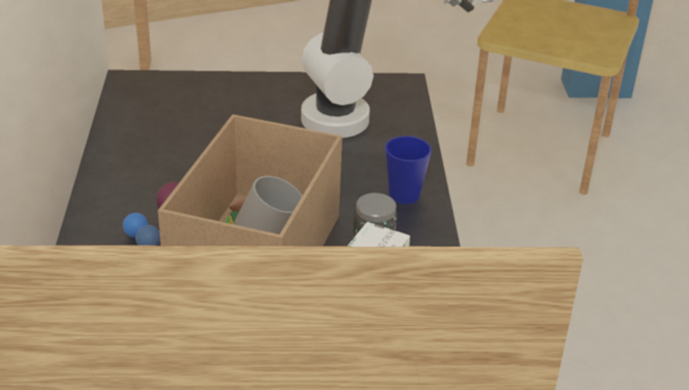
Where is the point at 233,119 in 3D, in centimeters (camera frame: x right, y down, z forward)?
(-19.3, -13.1, 182.6)

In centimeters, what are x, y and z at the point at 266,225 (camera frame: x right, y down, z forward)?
(-12.3, 4.8, 164.5)

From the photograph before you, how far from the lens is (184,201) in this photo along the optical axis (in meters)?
1.677

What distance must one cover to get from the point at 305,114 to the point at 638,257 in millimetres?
1432

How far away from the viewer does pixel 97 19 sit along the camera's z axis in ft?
7.094

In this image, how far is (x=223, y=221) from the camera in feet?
6.092

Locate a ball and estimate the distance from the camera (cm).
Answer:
(134, 223), 178.7 cm

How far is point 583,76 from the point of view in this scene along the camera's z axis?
3825 mm

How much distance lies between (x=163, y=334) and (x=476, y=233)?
213.4 centimetres

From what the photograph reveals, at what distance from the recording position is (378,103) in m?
2.214

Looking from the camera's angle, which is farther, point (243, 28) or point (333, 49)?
point (243, 28)

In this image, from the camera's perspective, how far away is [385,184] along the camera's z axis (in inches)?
77.68

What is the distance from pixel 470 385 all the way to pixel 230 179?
2.604 feet

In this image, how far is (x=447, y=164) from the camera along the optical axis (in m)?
3.489

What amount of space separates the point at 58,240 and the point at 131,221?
13.3cm

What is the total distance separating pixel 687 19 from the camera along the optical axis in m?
4.452

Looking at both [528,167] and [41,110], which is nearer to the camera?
[41,110]

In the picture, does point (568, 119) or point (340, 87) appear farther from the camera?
point (568, 119)
